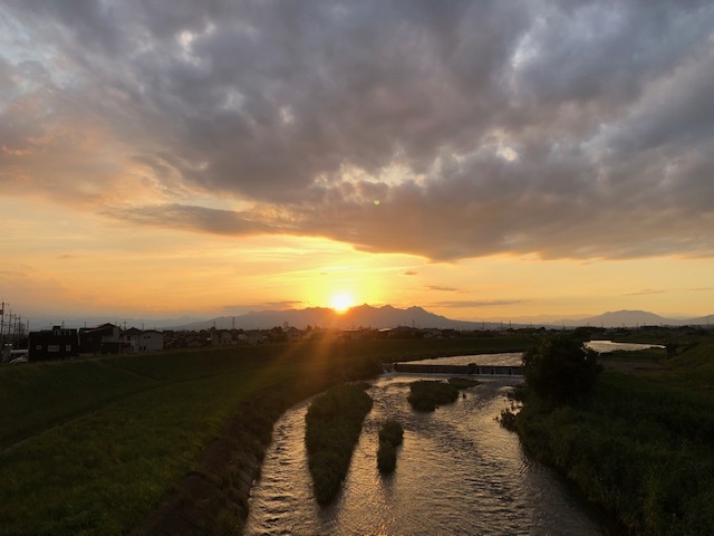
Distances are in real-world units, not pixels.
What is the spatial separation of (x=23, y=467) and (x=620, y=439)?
3698 centimetres

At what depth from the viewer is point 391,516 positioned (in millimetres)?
27781

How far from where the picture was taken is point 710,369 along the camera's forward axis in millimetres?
64312

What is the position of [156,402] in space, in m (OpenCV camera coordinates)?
(-20.82, 13.97, 49.47)

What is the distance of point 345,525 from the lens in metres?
26.4

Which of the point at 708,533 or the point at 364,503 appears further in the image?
the point at 364,503

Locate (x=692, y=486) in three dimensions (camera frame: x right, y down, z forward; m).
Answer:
(17.50, 11.39, 24.84)

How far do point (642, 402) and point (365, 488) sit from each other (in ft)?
94.9

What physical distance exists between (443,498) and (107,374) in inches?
2255

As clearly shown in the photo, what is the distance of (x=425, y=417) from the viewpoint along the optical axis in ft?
191

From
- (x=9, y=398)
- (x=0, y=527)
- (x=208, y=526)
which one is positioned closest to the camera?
(x=0, y=527)

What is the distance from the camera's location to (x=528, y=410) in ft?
169

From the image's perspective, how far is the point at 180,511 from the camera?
23172 millimetres

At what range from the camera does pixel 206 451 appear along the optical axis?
3359cm

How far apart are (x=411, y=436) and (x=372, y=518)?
2112cm

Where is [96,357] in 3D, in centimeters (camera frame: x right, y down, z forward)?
(-4246, 1464, 7756)

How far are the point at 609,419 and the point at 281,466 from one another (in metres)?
28.0

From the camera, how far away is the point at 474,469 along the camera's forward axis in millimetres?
36531

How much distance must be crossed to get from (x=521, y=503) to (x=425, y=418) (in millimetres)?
27875

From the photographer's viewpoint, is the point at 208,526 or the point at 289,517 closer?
the point at 208,526

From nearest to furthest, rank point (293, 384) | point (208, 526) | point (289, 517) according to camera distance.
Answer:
1. point (208, 526)
2. point (289, 517)
3. point (293, 384)

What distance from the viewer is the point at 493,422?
178ft

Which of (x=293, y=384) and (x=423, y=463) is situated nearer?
(x=423, y=463)
